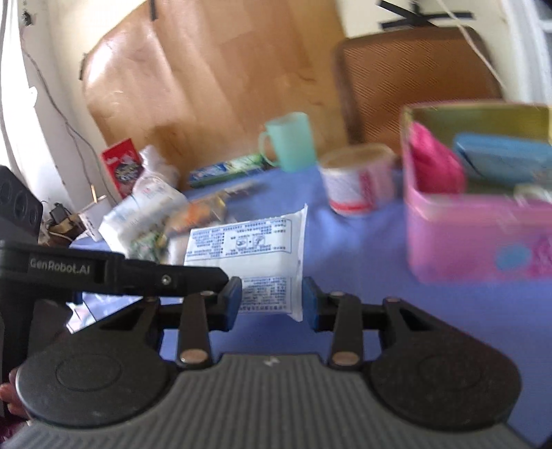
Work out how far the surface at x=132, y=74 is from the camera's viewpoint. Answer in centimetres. Close to 53.7 centimetres.
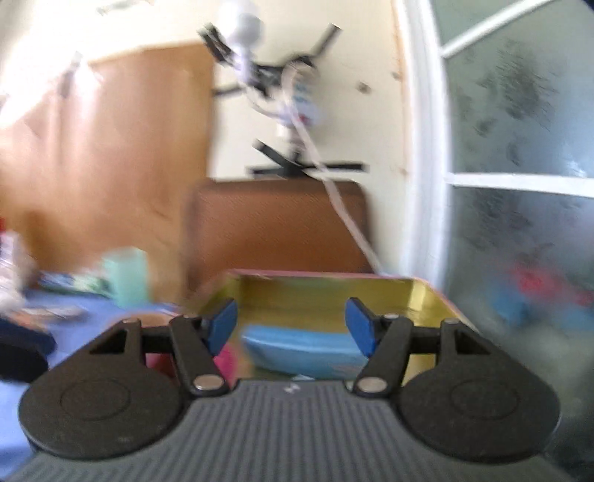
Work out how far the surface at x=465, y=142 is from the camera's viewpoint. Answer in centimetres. Close to 41.8 centimetres.
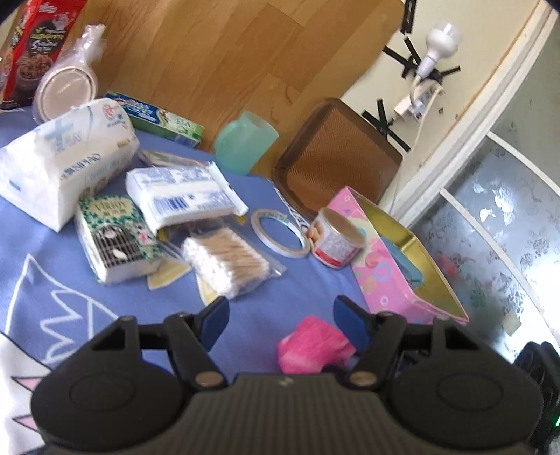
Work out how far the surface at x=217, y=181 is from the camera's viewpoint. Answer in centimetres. Close to 26.6 centimetres.
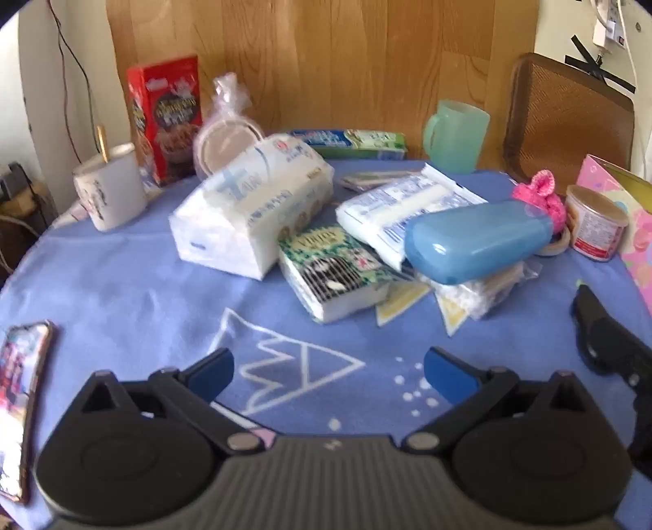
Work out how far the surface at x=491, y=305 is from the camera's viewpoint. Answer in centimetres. Close to 18.9 centimetres.
